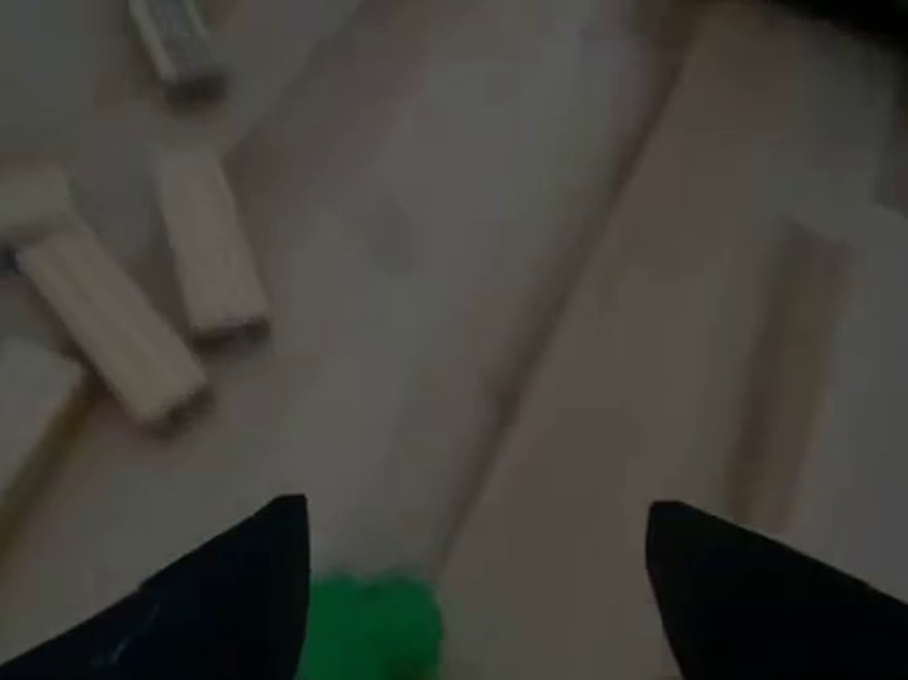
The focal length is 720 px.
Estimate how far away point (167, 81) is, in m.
0.277
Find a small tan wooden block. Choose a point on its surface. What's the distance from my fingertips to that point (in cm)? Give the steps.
Where the fingertips would meet: at (488, 523), depth: about 10.9 cm
Small tan wooden block: at (138, 354), depth: about 23.0 cm
Ahead = object depth - fingertip depth = 23.0 - 10.9 = 12.1 cm
Right of the fingertips: about -10.0 cm
Down from the fingertips: about -3.3 cm
Distance = sqrt(ahead^2 + right^2 + down^2) = sqrt(12.1^2 + (-10.0)^2 + (-3.3)^2) = 16.0 cm
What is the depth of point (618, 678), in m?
0.210
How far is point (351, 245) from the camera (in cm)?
26.1
